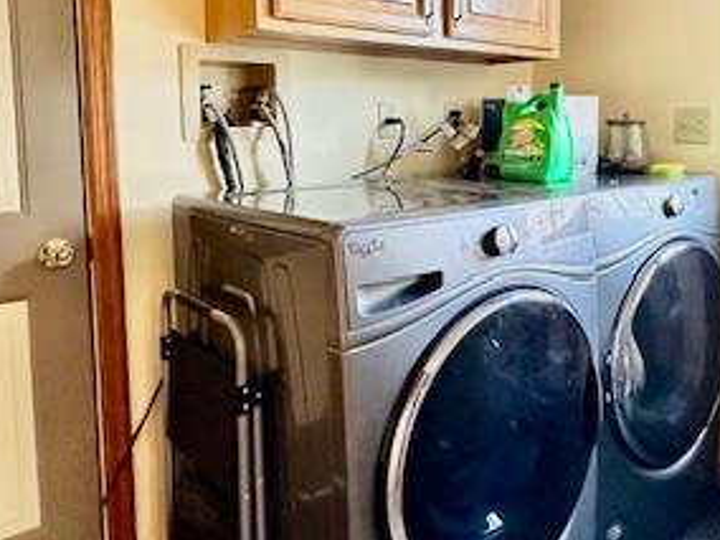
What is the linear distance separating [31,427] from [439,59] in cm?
146

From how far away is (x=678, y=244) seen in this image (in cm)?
160

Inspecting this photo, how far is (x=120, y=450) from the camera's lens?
1672mm

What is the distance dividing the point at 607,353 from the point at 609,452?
25 centimetres

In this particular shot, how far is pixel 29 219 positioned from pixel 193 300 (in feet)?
1.31

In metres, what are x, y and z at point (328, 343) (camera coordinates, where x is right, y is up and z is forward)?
(-0.04, -0.10, 1.04)

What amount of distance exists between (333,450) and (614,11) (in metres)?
1.71

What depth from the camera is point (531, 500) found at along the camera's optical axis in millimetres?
1312

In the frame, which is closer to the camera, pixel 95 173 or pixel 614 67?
pixel 95 173

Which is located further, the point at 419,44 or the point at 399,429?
the point at 419,44

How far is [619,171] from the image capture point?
191cm

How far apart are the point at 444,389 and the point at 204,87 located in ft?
3.24

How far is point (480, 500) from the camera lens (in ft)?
4.03

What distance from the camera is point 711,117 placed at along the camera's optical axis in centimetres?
180

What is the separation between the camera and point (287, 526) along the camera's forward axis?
1.25 metres

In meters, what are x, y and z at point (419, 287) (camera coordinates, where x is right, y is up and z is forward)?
(0.11, -0.02, 1.10)

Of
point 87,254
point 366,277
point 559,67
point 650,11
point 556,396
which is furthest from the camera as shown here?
point 559,67

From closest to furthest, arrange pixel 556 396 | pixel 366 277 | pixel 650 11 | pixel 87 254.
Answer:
pixel 366 277 < pixel 556 396 < pixel 87 254 < pixel 650 11

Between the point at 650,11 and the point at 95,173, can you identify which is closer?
the point at 95,173

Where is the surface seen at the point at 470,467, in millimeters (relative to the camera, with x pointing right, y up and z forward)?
(206, -337, 1197)

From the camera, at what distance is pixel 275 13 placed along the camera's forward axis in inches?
53.7

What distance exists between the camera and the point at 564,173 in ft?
5.33

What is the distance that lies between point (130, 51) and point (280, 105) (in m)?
0.39
